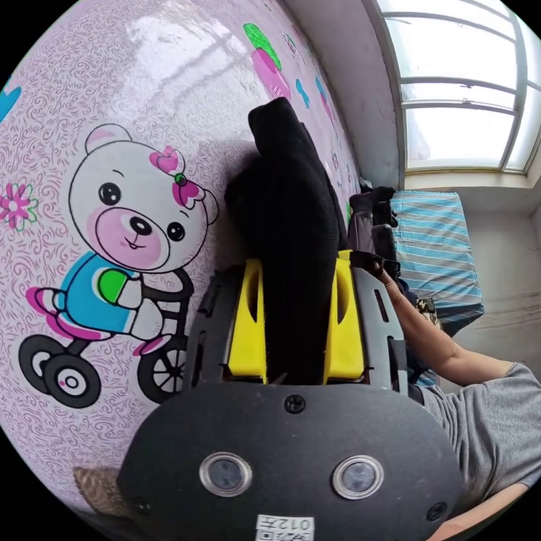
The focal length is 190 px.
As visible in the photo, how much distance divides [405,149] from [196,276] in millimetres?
1882

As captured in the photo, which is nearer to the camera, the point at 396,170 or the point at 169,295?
the point at 169,295

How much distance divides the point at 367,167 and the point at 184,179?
6.143 feet

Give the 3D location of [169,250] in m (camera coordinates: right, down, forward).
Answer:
(-0.069, -0.013, 0.118)

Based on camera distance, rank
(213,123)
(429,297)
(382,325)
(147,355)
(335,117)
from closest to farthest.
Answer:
(382,325) → (147,355) → (213,123) → (335,117) → (429,297)

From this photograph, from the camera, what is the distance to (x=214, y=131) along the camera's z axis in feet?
0.466

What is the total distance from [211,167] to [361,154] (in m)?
1.724

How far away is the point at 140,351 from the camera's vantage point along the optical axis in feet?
0.316

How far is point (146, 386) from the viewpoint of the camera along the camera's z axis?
0.095m

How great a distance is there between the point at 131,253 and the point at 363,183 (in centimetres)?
178.6

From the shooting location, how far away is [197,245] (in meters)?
0.137

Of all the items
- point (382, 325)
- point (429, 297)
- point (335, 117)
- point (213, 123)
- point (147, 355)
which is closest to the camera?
point (382, 325)

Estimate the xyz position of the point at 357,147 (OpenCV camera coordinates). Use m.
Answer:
(0.720, -1.054, 1.270)

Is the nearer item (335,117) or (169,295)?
(169,295)

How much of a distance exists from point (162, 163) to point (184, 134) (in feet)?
0.117

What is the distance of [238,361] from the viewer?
0.222ft

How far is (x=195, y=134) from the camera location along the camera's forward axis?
0.126 metres

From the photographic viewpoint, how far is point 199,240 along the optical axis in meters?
0.138

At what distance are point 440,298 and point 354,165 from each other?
4.201 feet

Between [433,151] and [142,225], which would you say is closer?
[142,225]

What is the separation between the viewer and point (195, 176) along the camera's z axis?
0.131m

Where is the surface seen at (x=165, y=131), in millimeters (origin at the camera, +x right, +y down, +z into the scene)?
(-80, -100, 104)

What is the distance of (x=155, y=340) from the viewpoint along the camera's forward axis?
0.106m
